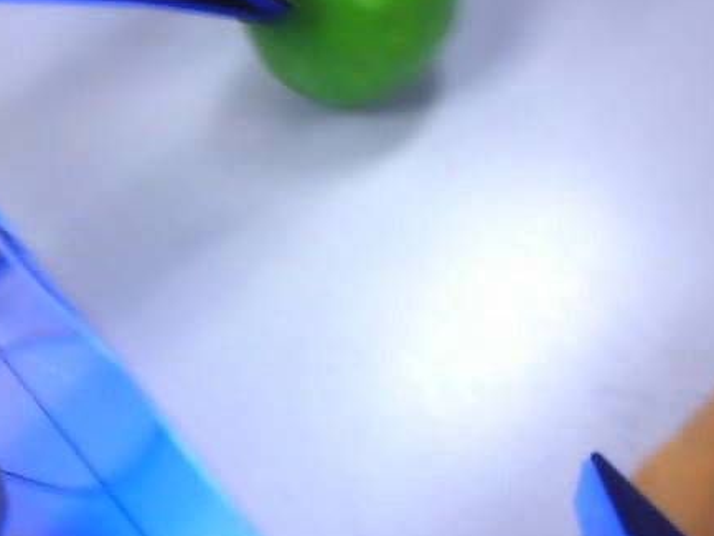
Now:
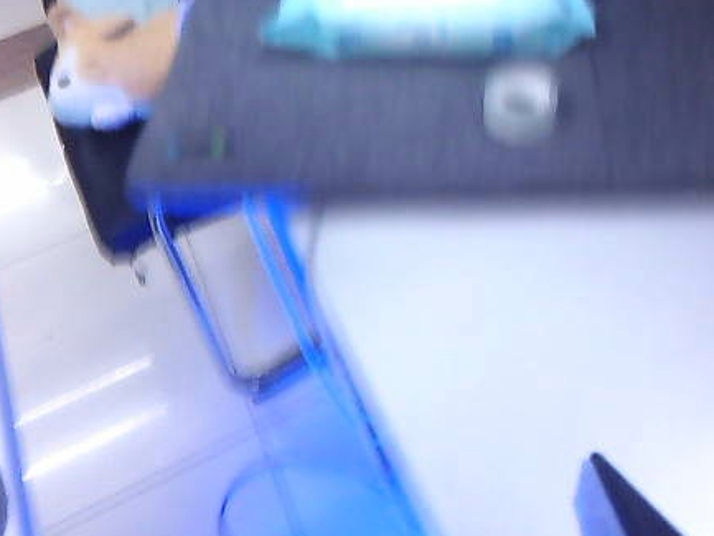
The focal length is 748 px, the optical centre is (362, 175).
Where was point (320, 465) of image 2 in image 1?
[61, 338]
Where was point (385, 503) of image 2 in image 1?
hidden
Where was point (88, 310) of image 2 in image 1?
out of view
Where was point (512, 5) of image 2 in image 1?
out of view
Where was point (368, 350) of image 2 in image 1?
out of view
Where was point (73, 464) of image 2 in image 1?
out of view
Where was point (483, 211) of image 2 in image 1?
out of view
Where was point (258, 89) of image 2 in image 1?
out of view
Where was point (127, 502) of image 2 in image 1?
out of view
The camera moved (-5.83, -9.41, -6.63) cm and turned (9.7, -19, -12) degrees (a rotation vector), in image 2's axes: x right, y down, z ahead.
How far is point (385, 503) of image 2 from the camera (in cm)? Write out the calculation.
Same point in image 1: hidden, so can't triangulate
Estimated depth ≈ 112.2 cm
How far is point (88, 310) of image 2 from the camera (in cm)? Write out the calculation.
Same point in image 1: out of view, so can't triangulate
Estimated depth ≈ 147.0 cm
